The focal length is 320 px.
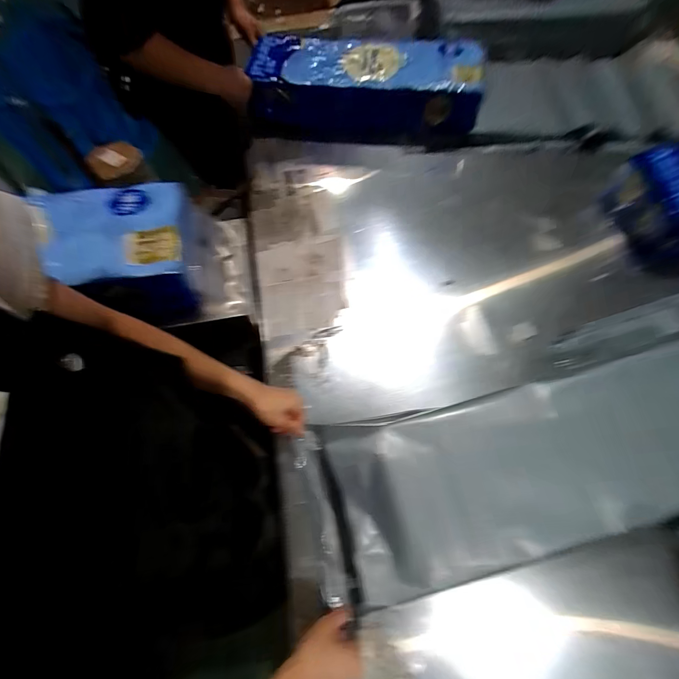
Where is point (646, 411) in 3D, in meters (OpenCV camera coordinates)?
(0.439, 0.104, 0.474)

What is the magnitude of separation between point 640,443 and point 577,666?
31.4 centimetres

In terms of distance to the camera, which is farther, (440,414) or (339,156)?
(339,156)

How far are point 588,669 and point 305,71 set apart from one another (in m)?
1.244

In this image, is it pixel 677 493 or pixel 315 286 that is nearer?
pixel 677 493

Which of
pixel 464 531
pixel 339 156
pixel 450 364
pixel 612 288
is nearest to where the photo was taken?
pixel 464 531

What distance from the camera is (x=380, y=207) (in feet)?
2.654

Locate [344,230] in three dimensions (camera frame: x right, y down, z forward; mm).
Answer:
(11, -256, 761)

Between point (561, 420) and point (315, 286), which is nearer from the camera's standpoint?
point (561, 420)

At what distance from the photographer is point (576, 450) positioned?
1.490ft

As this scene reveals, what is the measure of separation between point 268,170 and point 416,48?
47.4 centimetres

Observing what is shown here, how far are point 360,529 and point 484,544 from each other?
0.525 feet

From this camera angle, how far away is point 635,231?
722mm

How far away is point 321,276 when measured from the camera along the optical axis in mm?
708

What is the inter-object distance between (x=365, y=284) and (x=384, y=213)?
0.204m

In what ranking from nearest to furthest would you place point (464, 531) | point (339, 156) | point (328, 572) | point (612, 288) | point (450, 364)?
point (464, 531)
point (328, 572)
point (450, 364)
point (612, 288)
point (339, 156)

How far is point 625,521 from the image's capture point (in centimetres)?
41.9

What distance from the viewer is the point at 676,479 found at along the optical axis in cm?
44.2

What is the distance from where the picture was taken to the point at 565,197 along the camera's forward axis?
87.7cm

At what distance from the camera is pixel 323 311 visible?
26.69 inches

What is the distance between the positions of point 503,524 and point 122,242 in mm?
701

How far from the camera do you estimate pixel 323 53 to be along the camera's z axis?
855 mm

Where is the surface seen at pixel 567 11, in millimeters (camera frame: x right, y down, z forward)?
(624, -899, 913)
